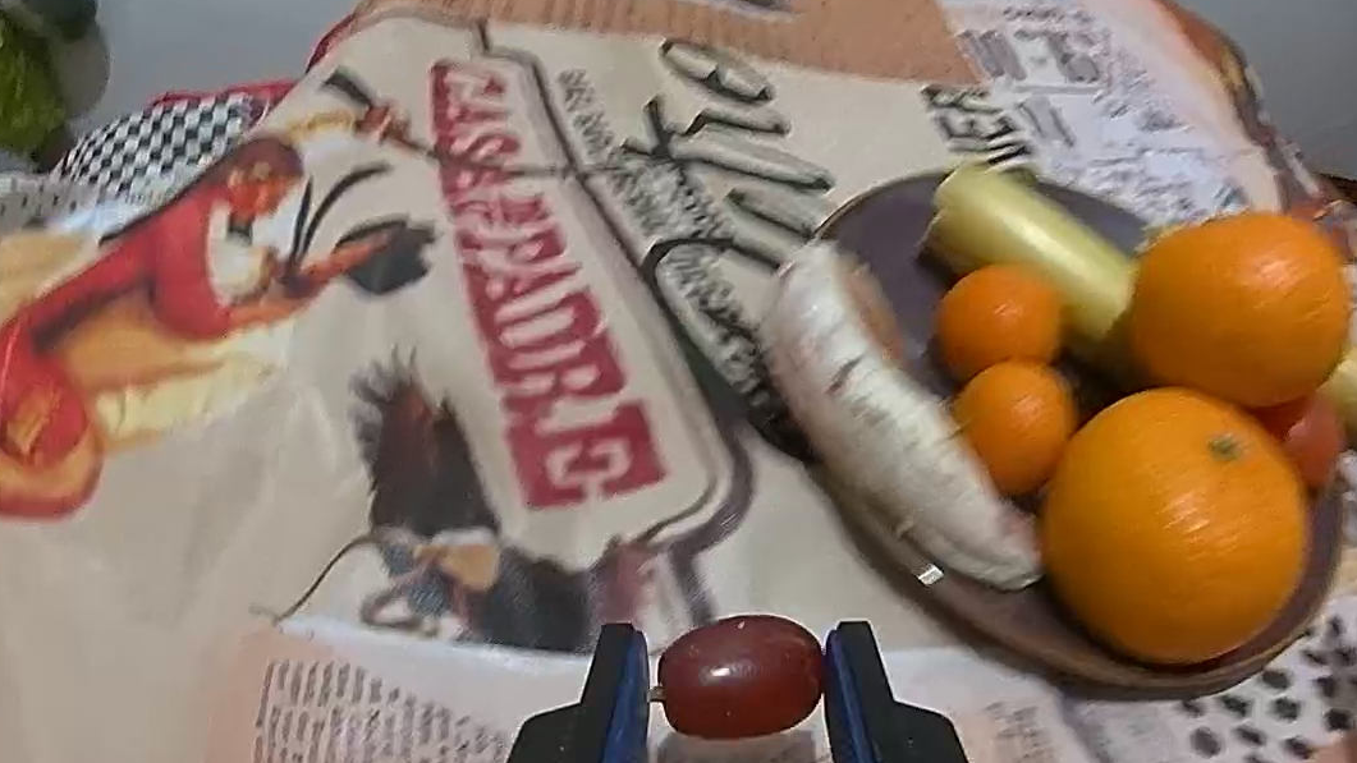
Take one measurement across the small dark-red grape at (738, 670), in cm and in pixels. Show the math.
Real span: about 2.0 cm
Edge pixels: (732, 618), (747, 740)
Span in pixels = sqrt((747 - 732)^2 + (740 - 618)^2) = 123 px
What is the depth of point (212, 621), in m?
0.16
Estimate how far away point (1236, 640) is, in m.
0.15
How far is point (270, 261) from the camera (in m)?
0.22
